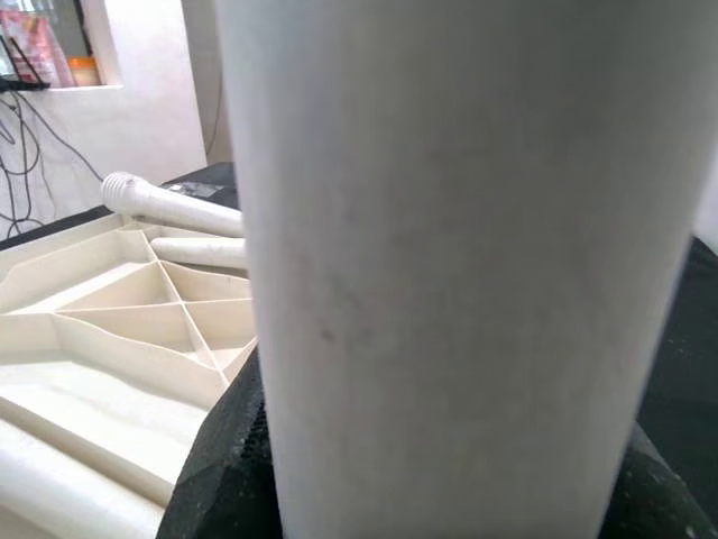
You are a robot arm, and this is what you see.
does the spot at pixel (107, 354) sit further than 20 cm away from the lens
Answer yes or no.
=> yes
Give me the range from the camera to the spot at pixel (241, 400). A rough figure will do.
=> about 7 cm
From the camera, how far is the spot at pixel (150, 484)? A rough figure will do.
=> about 18 cm
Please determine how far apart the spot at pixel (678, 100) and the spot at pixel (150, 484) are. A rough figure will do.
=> about 20 cm
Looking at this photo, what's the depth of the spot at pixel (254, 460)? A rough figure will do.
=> about 6 cm
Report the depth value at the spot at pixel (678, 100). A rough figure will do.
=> about 4 cm
